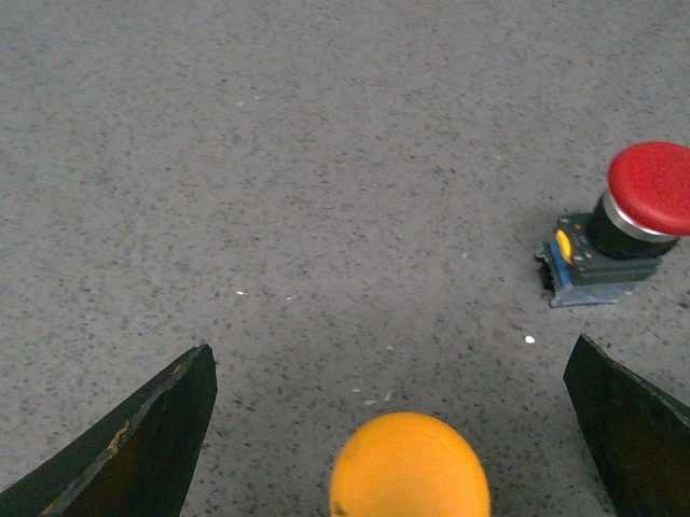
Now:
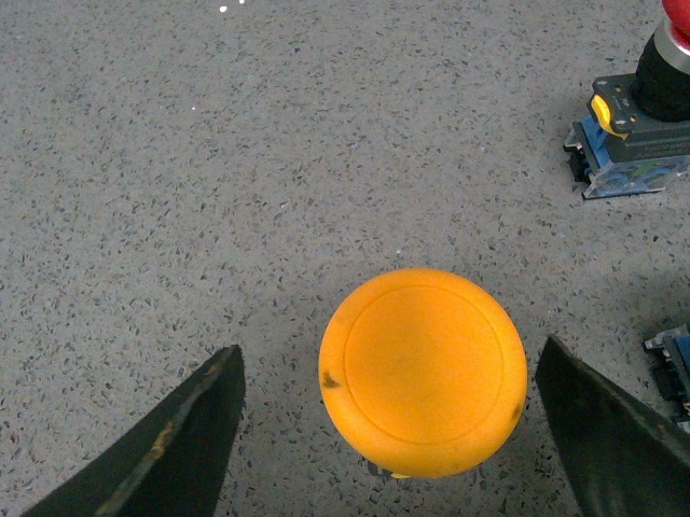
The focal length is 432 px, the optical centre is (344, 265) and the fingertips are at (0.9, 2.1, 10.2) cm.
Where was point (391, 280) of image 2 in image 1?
[389, 425]
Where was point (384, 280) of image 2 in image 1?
[383, 424]
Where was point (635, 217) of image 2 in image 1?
[593, 325]
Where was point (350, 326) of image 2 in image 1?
[357, 464]
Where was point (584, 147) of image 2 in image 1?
[550, 263]
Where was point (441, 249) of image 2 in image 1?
[426, 347]
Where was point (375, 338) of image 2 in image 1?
[375, 476]
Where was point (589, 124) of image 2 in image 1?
[554, 247]
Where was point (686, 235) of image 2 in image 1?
[634, 344]
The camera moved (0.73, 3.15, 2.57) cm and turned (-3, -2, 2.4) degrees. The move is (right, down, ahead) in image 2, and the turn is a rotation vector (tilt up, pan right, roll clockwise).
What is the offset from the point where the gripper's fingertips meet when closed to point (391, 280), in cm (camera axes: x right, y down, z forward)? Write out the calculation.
In image 1: (389, 425)
Lens distortion: small
With the camera's turn undone = (389, 425) rotated by (3, 2, -2.4) degrees = (409, 398)
Disparity in y = 398 - 280 = 118 px
Pixels from centre = 398 - 265 = 133 px
Depth = (focal length · move down - pixels from centre · move ahead) / disparity = (432 · 3.15 - 133 · 2.57) / 118 = (1360.8 - 341.81) / 118 = 1018.99 / 118 = 8.6 cm
Right of the camera = (x - centre x) · depth / focal length = (391 - 344) · 8.6 / 432 = 0.9 cm
Down from the camera = (y - centre y) · depth / focal length = (280 - 265) · 8.6 / 432 = 0.3 cm
From the fingertips = (right, down, depth) - fingertips = (0.9, 0.3, 8.6) - (0.9, 2.1, 10.2) = (0.0, -1.8, -1.6) cm
Between the fingers? no
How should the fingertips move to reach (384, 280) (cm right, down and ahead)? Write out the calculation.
In image 1: (383, 424)
Lens distortion: small
With the camera's turn undone = (383, 424) rotated by (3, 2, -2.4) degrees = (404, 397)
Disparity in y = 397 - 280 = 117 px
Pixels from centre = 397 - 265 = 132 px
Depth = (focal length · move down - pixels from centre · move ahead) / disparity = (432 · 3.15 - 132 · 2.57) / 117 = (1360.8 - 339.24) / 117 = 1021.56 / 117 = 8.7 cm
Right of the camera = (x - centre x) · depth / focal length = (384 - 344) · 8.7 / 432 = 0.8 cm
Down from the camera = (y - centre y) · depth / focal length = (280 - 265) · 8.7 / 432 = 0.3 cm
From the fingertips = (right, down, depth) - fingertips = (0.8, 0.3, 8.7) - (0.9, 2.1, 10.2) = (-0.1, -1.8, -1.5) cm
Between the fingers? no
